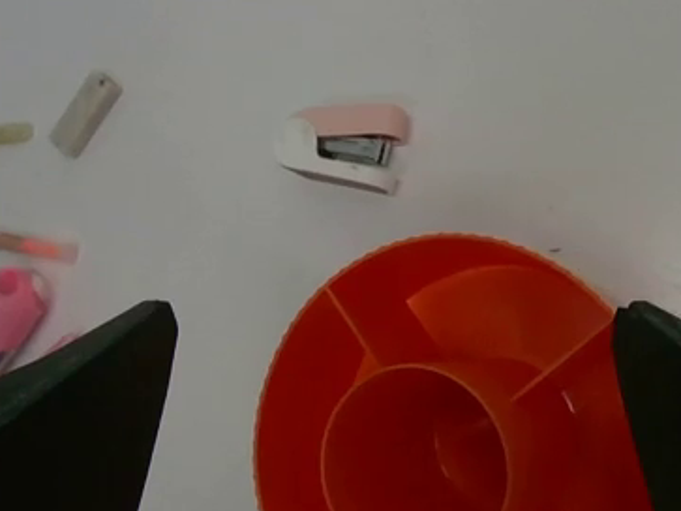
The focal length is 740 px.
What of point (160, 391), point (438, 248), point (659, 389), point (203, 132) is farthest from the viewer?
point (203, 132)

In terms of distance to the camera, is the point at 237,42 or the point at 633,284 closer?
the point at 633,284

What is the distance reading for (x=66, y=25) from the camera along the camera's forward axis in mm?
507

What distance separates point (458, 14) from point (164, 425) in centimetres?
27.3

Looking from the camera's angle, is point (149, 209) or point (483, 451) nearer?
point (483, 451)

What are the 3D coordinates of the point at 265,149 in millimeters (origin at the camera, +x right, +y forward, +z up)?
(-41, 415, 60)

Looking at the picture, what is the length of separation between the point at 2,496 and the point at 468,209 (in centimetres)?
28.6

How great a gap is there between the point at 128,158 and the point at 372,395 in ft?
0.906

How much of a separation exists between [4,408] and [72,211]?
40.7 cm

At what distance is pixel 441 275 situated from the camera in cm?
28.1

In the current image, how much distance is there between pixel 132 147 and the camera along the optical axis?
46.3 centimetres

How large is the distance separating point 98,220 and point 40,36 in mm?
150

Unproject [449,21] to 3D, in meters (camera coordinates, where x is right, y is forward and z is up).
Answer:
(0.056, 0.371, 0.121)

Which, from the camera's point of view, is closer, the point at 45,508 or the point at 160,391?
the point at 45,508

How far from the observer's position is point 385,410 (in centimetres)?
26.2

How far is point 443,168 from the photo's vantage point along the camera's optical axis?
1.187ft

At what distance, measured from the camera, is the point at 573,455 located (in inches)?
10.00

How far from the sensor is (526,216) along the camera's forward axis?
33.9 cm

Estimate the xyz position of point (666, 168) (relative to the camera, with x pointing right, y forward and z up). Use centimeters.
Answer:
(14.3, 31.1, 3.8)

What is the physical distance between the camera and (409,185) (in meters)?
0.370

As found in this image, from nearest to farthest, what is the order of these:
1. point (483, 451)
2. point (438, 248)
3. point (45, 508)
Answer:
point (45, 508) < point (438, 248) < point (483, 451)

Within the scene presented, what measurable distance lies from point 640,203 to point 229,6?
0.878 feet

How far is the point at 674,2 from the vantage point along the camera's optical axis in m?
0.318
